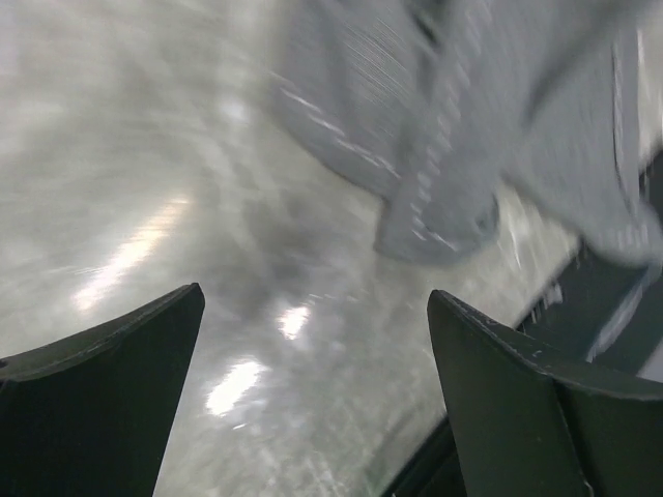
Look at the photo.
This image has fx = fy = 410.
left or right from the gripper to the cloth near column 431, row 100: right
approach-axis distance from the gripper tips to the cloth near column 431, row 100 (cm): 19.2
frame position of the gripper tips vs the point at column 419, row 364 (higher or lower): higher
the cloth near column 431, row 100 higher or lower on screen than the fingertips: higher
